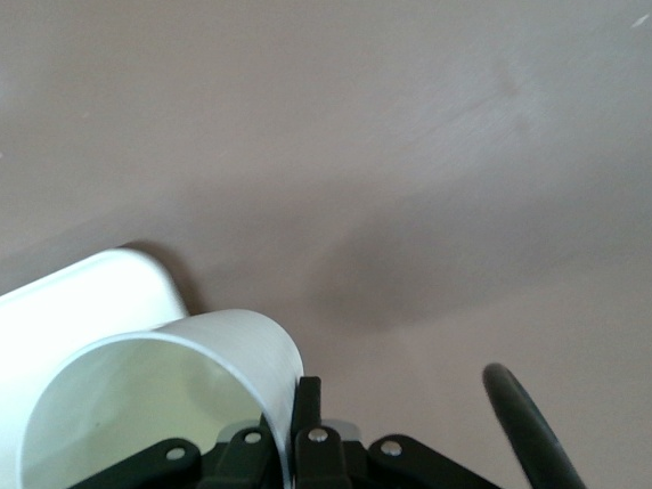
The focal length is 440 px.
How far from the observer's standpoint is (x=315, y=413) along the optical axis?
5.26 inches

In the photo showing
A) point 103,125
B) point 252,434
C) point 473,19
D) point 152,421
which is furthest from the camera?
point 103,125

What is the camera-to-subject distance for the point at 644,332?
263 mm

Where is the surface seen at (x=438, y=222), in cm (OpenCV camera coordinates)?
(6.6, -1.3, 26.1)

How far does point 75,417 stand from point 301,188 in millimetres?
164

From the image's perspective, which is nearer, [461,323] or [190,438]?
[190,438]

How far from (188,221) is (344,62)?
0.133m

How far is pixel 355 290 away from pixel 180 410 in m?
0.121

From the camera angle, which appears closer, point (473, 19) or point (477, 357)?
point (473, 19)

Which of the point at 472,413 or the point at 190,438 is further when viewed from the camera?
the point at 472,413

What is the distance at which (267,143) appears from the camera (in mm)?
261

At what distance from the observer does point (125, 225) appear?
27.5cm

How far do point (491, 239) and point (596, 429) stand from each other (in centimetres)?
13.8

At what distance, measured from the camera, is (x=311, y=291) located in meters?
0.274

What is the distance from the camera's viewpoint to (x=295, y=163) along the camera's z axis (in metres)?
0.262

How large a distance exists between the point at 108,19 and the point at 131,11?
15 mm

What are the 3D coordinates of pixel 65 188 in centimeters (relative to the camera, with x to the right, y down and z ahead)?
(-16.4, -3.5, 27.5)

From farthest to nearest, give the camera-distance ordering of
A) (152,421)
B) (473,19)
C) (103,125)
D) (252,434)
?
(103,125) > (473,19) > (152,421) > (252,434)

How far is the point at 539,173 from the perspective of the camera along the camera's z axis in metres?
0.253

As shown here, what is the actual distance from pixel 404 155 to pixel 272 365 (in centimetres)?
15.4

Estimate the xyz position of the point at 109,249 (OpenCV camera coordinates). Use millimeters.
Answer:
(-137, 3, 278)

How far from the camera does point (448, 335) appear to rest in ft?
0.892

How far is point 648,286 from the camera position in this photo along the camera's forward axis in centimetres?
25.8
